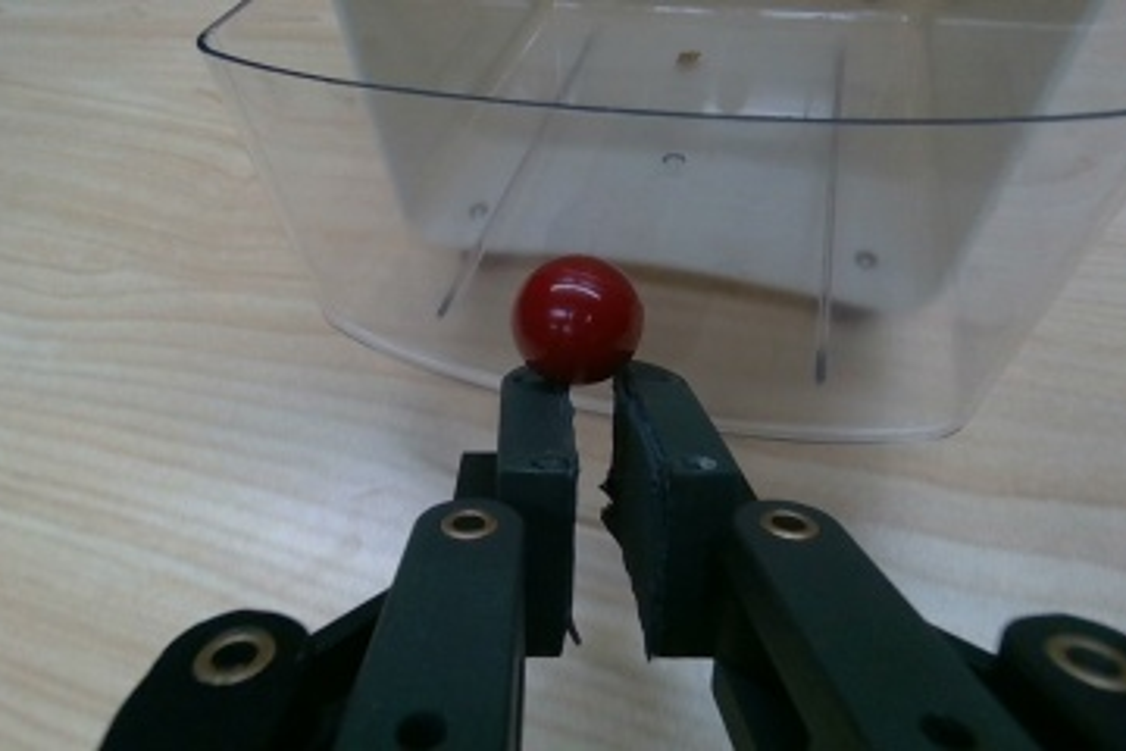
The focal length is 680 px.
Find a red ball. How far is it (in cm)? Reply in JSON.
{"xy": [577, 314], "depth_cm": 9.8}
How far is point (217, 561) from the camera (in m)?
0.148
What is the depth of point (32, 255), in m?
0.219
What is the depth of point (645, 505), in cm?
8.1
